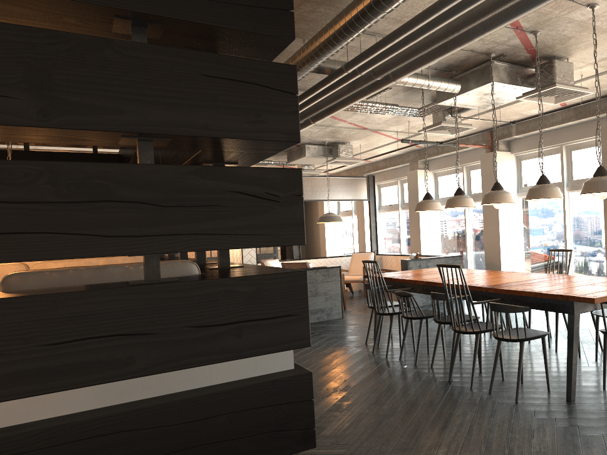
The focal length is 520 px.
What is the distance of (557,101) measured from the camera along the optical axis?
5.39m

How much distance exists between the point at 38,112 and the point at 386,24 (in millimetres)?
3322

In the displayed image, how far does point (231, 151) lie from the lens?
7.45 feet

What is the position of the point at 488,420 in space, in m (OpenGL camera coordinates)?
(1.22, -1.32, -3.34)

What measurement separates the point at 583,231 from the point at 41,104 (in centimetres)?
766

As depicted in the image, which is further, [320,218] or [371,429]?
[320,218]

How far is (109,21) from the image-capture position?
2.01 meters

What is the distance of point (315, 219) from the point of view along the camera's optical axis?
18.4m

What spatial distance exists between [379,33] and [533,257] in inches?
222

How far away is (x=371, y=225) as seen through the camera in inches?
521

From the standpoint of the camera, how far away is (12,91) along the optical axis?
1804mm

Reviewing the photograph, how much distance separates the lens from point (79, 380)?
183 centimetres

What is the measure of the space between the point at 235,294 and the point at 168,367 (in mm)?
300

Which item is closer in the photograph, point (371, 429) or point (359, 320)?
point (371, 429)

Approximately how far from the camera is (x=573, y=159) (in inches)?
303

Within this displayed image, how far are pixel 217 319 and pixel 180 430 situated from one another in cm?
37

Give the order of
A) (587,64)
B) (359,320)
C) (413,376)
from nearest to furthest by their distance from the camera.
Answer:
(413,376) → (587,64) → (359,320)

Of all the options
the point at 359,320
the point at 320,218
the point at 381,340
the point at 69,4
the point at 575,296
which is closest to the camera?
the point at 69,4

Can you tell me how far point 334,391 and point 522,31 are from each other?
3.59 metres

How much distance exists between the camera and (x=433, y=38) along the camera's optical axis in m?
3.76

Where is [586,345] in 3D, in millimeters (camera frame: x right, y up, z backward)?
(2914, -1261, -4939)

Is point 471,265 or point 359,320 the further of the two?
point 471,265

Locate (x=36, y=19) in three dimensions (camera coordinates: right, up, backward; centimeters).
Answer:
(-81, 67, -203)
